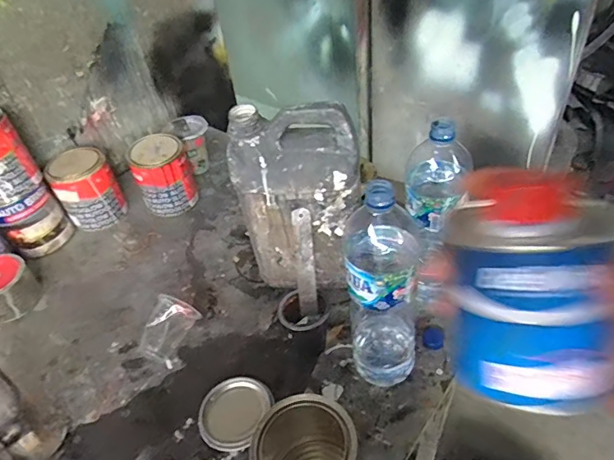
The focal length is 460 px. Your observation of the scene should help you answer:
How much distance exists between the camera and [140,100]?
3.615 feet

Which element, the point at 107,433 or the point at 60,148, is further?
the point at 60,148

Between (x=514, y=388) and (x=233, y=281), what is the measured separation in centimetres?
67.1

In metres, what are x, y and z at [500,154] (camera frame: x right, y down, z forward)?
(0.708, -0.278, 1.658)

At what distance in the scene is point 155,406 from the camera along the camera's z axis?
0.677 m

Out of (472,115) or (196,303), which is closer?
(196,303)

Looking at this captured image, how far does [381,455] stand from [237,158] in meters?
0.424

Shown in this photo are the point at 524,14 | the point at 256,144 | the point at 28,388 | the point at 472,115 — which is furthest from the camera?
the point at 472,115

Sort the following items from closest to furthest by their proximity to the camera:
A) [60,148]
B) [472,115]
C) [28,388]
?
[28,388], [60,148], [472,115]

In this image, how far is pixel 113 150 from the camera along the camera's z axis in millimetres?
1099

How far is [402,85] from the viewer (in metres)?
1.740

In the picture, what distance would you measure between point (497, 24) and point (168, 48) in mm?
1017

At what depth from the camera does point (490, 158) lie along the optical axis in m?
1.687

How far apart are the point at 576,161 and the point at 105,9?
91.14 inches

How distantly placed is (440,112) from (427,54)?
0.695 feet

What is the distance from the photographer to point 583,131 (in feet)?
7.840

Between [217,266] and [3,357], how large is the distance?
36.0 cm

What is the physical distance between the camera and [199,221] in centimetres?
95.0

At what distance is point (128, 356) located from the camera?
0.737 m

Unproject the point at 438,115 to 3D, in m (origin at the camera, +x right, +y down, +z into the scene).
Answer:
(0.500, -0.435, 1.728)

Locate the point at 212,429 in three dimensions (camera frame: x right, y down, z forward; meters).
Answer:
(-0.129, 0.273, 0.636)

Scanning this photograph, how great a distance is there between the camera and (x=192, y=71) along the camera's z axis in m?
1.200

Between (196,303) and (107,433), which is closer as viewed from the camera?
(107,433)
